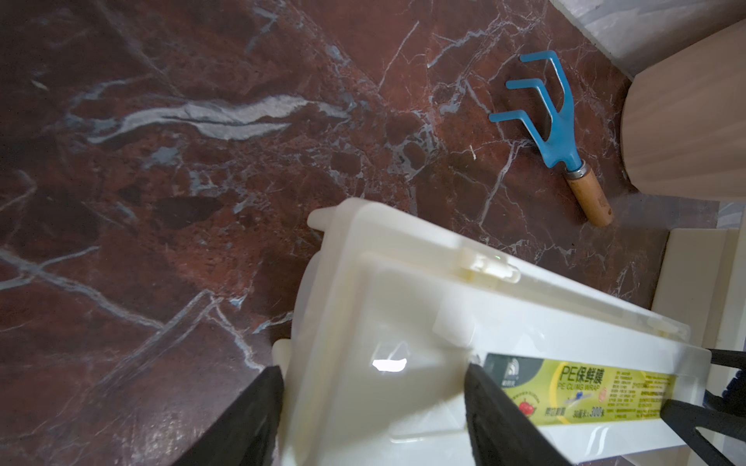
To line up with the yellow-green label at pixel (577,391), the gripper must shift right.
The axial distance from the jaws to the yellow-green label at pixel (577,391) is 23 mm.
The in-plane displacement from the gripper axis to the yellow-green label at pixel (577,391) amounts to 106 mm to the right and 41 mm down.
